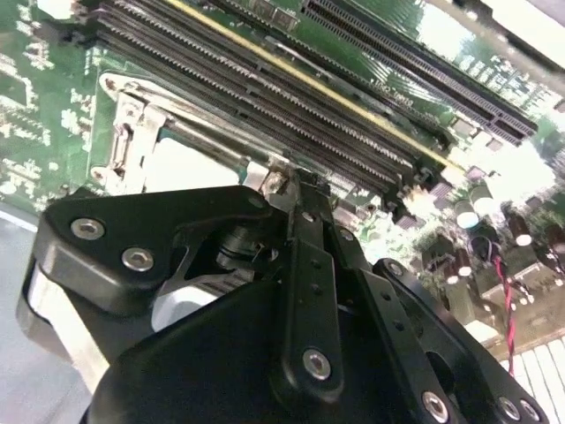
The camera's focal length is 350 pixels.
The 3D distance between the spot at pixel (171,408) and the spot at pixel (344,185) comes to 12 cm.
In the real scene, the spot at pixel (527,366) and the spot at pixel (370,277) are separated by 11 cm, point to point.
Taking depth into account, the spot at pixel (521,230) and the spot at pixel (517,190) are 2 cm apart.
